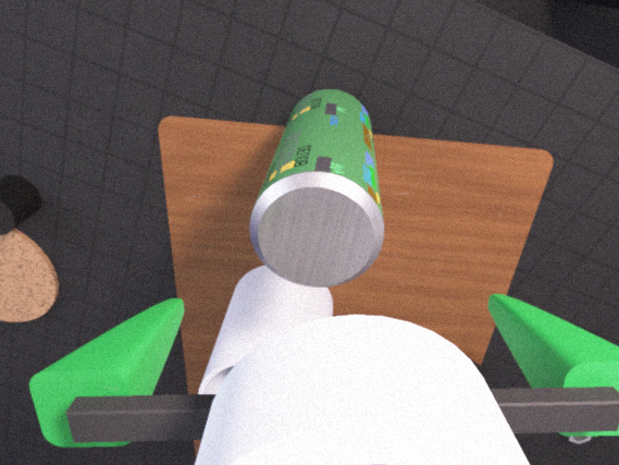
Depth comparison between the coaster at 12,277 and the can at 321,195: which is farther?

the coaster

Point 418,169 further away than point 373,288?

no

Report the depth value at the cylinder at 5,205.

30.2 cm

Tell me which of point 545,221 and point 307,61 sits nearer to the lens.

point 307,61

